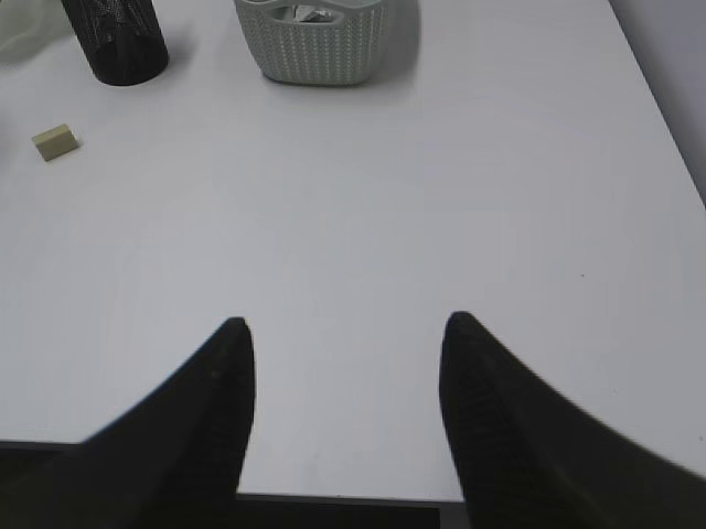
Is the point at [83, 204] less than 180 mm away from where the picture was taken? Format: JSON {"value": false}
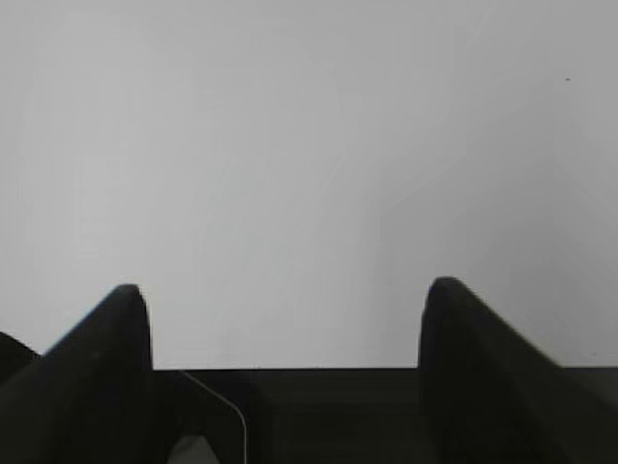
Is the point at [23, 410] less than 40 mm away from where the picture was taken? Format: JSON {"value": false}
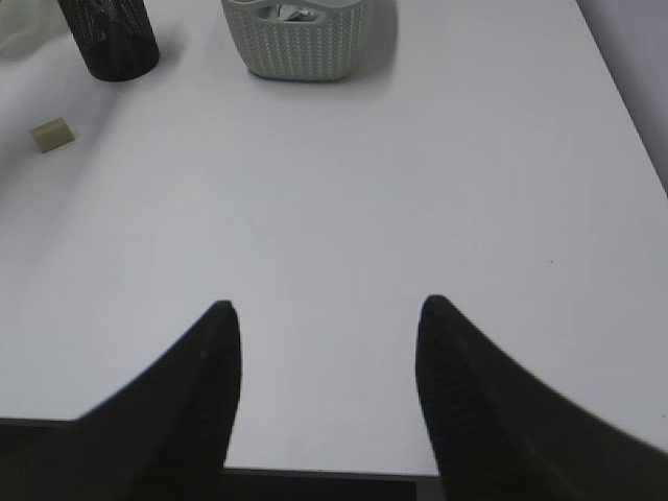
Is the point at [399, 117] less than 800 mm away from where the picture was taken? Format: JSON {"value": true}
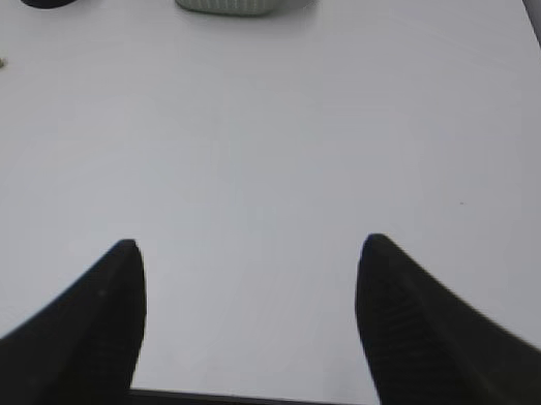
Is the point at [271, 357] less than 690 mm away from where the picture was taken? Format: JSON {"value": true}
